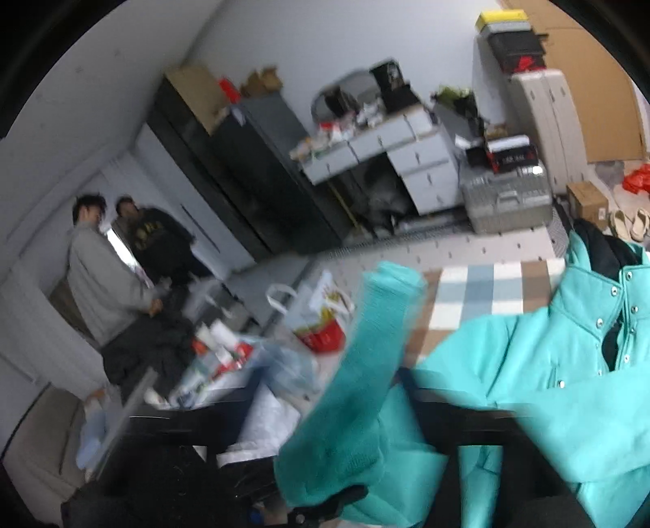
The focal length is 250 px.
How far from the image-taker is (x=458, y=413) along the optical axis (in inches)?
3.26

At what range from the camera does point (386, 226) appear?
1.67 metres

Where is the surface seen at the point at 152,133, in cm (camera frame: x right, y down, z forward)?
(-197.1, -161.6, 184.6)

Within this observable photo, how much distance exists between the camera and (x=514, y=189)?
82.8 centimetres

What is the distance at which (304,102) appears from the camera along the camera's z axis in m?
1.56

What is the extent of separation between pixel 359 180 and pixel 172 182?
214.8 cm

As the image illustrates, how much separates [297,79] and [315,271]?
1519mm

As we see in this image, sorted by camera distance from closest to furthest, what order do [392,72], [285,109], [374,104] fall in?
[392,72]
[374,104]
[285,109]

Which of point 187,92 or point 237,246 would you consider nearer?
point 187,92

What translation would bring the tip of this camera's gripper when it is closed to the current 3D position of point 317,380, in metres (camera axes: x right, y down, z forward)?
(-0.066, 0.387, 0.884)

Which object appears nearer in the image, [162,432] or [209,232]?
[162,432]

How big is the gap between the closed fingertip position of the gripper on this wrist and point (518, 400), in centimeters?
28.9

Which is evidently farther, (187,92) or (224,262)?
(224,262)

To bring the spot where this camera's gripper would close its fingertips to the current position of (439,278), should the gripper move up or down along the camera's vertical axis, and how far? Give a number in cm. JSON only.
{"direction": "up", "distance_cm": 4.3}

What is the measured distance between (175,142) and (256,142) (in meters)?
1.18

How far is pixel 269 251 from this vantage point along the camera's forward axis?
2.47 meters

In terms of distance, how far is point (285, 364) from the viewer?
0.95 metres

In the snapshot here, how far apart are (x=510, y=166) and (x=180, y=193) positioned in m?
3.04

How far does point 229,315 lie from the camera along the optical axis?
5.330 feet

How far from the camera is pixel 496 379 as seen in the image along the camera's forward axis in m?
0.27

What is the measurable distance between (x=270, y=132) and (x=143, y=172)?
7.658 ft

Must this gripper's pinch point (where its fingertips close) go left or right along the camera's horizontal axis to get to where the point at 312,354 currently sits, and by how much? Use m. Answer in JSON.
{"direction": "left", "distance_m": 0.098}

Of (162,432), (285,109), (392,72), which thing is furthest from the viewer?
(285,109)

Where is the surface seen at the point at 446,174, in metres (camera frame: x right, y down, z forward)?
(0.616, -0.580, 1.175)

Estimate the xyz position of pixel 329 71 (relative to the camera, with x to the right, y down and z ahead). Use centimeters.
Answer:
(-2.2, -146.8, 129.3)

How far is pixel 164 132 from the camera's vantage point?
177.7cm

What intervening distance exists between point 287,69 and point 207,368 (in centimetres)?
205.5
